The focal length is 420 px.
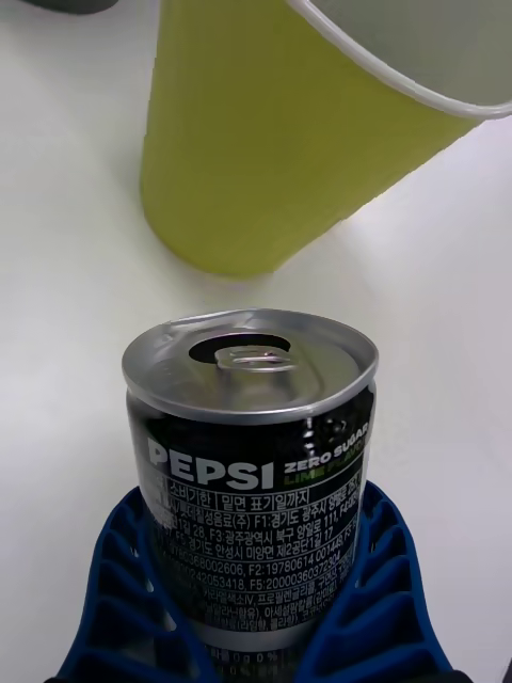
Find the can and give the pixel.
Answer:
(251, 449)

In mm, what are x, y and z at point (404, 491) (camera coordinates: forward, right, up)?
(383, 141, -135)

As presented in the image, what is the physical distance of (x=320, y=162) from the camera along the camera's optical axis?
217 millimetres

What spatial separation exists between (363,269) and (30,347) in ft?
1.06

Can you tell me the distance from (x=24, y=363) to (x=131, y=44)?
0.33m

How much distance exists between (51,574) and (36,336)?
151mm

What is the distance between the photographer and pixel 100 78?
1.226ft

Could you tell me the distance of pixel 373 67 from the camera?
15.7cm

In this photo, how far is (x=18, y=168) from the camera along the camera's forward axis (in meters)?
0.32

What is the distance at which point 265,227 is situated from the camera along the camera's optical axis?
289mm

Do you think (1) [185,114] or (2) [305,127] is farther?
(1) [185,114]

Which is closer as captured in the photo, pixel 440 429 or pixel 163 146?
pixel 163 146

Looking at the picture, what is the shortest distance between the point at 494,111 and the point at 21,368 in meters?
0.30

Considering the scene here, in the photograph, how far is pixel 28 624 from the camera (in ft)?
0.77

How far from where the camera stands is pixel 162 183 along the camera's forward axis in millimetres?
305

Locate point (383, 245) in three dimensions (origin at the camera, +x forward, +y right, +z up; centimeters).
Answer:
(46.5, 14.6, 11.0)

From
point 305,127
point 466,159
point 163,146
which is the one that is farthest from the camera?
point 466,159

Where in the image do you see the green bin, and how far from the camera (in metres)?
[267,139], 0.212 metres

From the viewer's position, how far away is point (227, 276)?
371 millimetres
